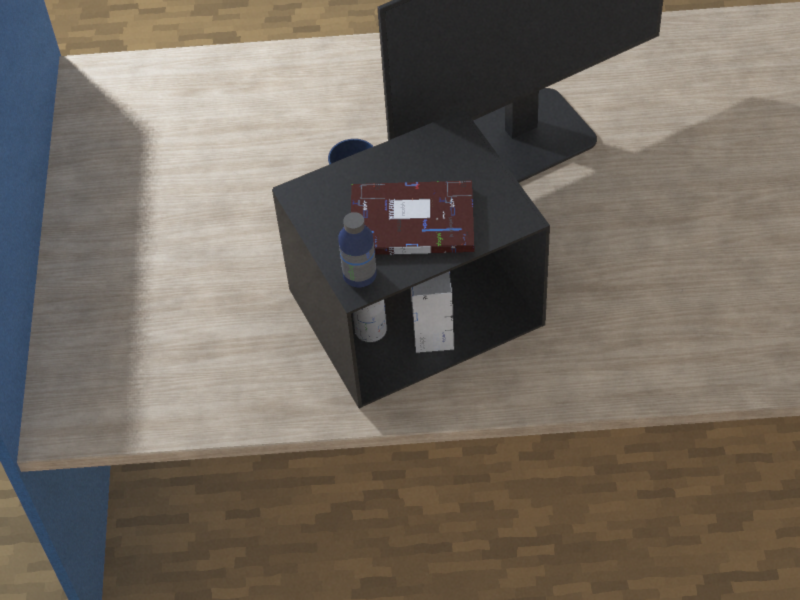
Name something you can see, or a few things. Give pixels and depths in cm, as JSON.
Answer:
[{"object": "monitor", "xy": [504, 67], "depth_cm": 269.8}]

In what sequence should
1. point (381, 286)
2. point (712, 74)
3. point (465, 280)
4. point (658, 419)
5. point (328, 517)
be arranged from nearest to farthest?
point (381, 286)
point (658, 419)
point (465, 280)
point (712, 74)
point (328, 517)

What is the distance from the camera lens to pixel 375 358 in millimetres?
2604

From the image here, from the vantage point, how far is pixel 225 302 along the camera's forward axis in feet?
8.844

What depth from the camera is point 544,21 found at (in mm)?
2665

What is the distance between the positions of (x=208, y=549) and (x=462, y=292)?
0.857m

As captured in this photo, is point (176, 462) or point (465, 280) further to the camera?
point (176, 462)

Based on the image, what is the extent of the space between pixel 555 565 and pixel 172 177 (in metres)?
1.064

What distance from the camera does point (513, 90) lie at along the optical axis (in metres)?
2.757

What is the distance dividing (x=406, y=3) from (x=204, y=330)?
2.135 ft

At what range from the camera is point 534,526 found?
3.151 metres

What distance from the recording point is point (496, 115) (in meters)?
2.911

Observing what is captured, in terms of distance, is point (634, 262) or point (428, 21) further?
point (634, 262)

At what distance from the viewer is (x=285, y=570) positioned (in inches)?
122.80

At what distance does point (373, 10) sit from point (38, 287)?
1.612 meters

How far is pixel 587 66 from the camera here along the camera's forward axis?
9.245 feet

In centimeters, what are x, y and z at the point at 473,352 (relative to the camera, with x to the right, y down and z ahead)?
(12.2, 8.7, 260.2)

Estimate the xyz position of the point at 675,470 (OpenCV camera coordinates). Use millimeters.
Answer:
(563, 348, 3212)
